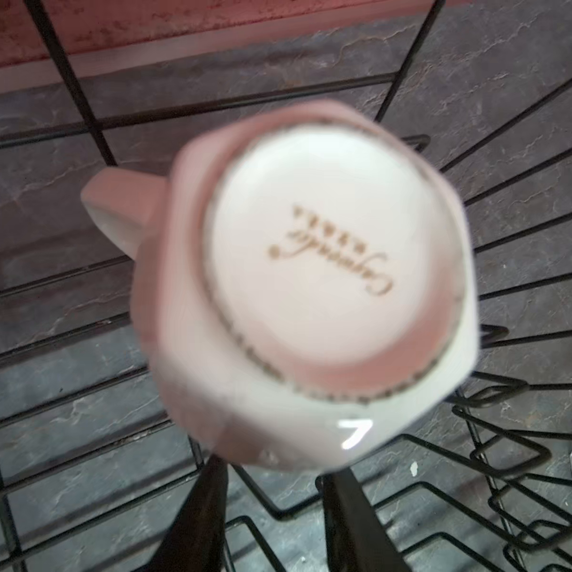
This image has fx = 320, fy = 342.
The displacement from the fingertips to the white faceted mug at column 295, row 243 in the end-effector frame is 0.2 inches right, 2.7 inches up and 0.3 inches back.
